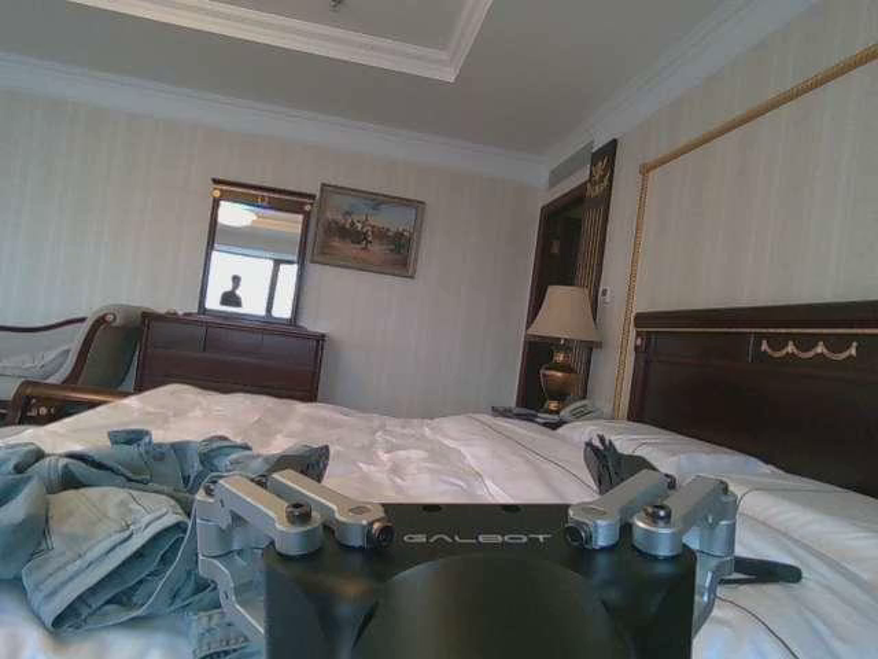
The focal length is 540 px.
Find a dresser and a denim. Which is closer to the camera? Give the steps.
Dresser: pixel (211, 353), depth: about 349.5 cm
Denim: pixel (96, 521), depth: about 62.9 cm
Depths: 62.9 < 349.5
Closer to the camera: denim
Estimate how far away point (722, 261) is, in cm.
216.8
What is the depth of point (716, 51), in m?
2.389
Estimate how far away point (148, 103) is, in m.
3.857
